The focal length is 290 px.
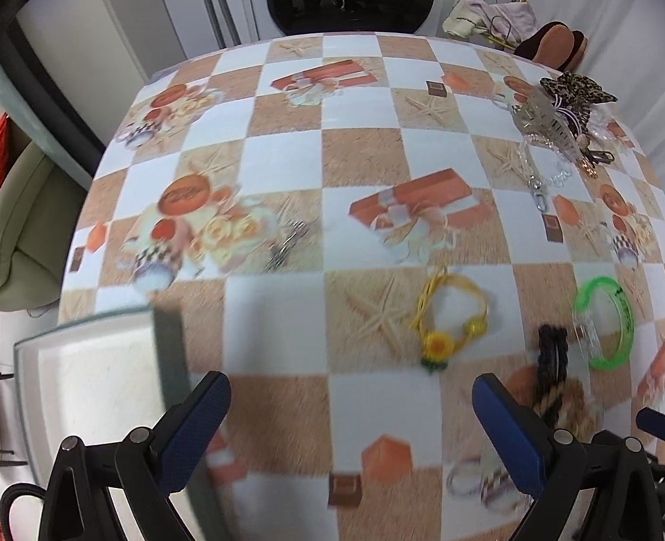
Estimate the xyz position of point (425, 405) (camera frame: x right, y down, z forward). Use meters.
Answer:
(0.054, 0.079, 0.151)

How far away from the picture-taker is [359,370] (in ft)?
0.528

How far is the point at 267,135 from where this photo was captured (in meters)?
0.226

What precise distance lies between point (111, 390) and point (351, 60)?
14.94 inches

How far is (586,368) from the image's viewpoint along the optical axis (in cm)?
14.7

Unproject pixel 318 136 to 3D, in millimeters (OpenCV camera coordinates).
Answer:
(-13, -110, 222)

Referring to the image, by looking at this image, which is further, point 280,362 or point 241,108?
point 241,108

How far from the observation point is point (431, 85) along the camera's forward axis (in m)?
0.243

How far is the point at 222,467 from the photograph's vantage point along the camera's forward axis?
5.60 inches

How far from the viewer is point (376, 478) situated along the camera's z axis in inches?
5.41

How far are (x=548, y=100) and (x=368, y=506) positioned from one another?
1.322 feet

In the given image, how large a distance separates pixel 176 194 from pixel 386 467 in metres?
0.252

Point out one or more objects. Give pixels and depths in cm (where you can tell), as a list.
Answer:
- yellow sunflower bracelet (449, 320)
- white tray (80, 387)
- black hair clip (551, 359): 14.4 cm
- green bangle (604, 322)

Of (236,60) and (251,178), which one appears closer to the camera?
(251,178)

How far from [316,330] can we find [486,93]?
299 millimetres

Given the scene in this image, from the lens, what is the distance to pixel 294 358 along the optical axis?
16.5 cm

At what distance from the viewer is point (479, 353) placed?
15.9 cm

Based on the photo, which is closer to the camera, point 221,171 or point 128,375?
point 128,375
